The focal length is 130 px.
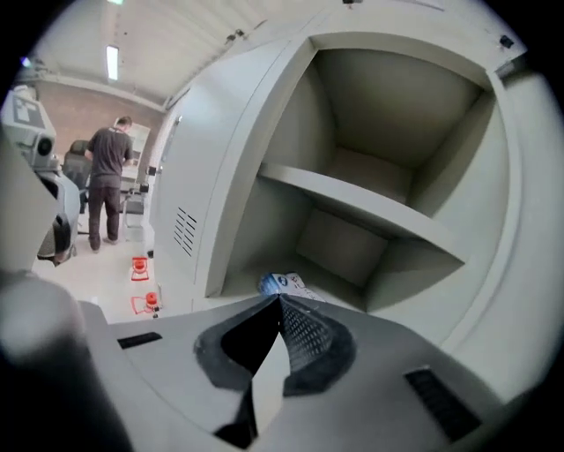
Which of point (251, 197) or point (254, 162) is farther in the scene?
point (251, 197)

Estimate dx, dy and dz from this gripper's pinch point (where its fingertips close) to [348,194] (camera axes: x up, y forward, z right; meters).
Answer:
(0.087, 0.021, 0.077)

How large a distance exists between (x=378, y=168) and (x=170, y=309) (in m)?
0.756

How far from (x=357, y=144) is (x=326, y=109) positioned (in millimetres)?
187

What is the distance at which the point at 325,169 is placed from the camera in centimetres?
41.4

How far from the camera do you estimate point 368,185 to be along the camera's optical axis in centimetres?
38.9

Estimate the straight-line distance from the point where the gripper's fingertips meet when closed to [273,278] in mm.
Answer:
123

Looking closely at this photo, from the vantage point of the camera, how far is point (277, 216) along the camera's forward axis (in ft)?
0.973

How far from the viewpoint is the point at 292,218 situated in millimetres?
367

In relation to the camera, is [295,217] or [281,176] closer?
[281,176]

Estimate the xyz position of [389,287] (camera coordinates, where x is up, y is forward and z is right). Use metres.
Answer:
(-0.131, 0.229, 0.238)

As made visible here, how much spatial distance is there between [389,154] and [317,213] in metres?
0.318

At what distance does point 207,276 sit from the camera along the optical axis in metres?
0.160

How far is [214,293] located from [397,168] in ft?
1.952

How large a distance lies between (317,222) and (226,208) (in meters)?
0.398

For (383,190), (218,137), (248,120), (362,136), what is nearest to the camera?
(248,120)

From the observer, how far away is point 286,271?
358 mm

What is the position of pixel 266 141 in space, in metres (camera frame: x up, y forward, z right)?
(0.099, 0.138, -0.017)

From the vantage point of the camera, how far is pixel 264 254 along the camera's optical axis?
0.324 metres

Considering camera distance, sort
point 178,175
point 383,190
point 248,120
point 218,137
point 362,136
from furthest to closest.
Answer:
point 383,190
point 362,136
point 178,175
point 218,137
point 248,120

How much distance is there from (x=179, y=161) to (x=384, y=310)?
19.03 inches

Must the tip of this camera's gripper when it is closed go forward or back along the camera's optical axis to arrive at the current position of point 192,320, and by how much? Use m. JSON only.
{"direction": "back", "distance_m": 0.054}

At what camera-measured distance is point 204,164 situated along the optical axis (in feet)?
0.513

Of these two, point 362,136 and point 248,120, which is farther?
point 362,136

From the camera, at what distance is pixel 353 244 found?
1.400 ft

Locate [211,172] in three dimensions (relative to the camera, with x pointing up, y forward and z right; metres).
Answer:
(0.069, 0.150, -0.087)

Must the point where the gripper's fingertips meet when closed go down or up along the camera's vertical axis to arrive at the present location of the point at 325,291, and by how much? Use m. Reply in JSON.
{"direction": "down", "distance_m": 0.116}
